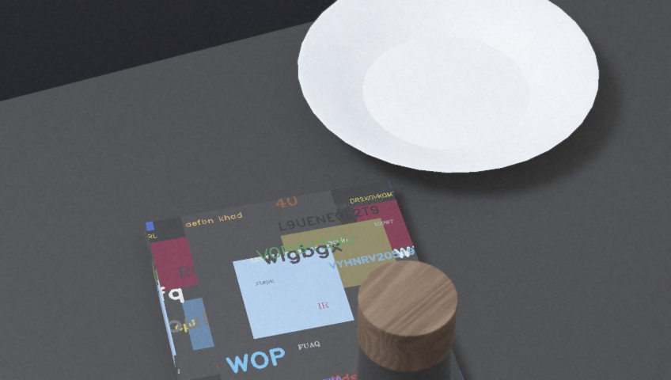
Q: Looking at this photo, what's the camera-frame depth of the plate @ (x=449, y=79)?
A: 103.2cm
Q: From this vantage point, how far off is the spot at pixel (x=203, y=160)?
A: 99.0cm
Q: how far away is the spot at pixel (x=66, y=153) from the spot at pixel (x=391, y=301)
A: 50.6cm
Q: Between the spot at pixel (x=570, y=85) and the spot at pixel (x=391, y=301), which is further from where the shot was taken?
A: the spot at pixel (x=570, y=85)
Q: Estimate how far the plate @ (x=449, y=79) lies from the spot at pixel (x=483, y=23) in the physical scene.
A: 5.1cm
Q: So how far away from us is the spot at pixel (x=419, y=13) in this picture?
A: 106.4cm
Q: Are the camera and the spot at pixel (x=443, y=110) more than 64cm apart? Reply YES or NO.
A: YES
